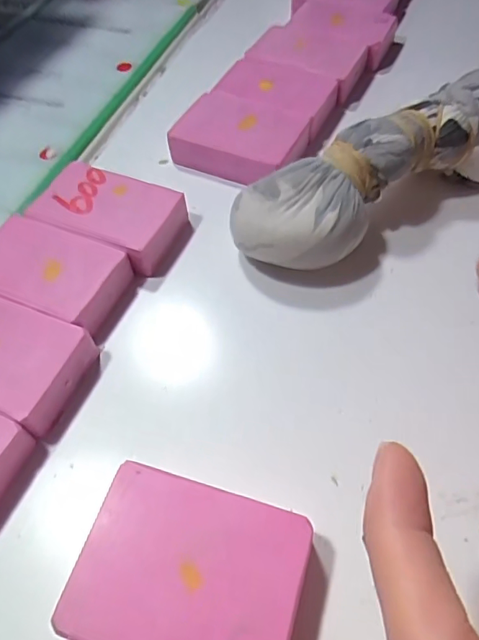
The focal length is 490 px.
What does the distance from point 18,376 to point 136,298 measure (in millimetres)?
65

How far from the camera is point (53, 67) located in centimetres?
33.6

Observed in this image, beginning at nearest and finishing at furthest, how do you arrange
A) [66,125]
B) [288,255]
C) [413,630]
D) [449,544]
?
[413,630] → [449,544] → [288,255] → [66,125]

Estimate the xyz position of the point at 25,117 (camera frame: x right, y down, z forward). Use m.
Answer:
(-0.135, -0.127, 0.307)

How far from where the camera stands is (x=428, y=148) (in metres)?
0.233

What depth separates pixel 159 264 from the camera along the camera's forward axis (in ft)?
0.782

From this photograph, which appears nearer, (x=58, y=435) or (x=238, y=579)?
(x=238, y=579)

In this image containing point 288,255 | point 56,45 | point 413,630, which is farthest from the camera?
point 56,45

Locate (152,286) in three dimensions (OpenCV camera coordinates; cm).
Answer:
(-4.3, -1.6, 23.8)

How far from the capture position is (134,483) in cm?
16.7

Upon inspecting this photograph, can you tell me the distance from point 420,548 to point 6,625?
14.5cm

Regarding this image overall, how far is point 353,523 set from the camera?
17.4 cm

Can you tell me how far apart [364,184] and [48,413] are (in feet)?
0.555

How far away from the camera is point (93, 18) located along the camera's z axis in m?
0.373

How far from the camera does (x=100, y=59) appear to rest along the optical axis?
337mm

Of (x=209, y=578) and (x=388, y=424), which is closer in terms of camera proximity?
(x=209, y=578)

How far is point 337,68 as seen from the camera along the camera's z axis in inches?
12.12

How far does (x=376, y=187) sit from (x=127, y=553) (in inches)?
7.37

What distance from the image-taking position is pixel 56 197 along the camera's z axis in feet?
0.815

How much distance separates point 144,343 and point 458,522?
0.144m

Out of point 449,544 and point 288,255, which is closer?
point 449,544

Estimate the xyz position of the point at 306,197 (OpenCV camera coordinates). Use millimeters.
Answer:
(30, -54, 216)

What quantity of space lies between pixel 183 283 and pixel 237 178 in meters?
0.076
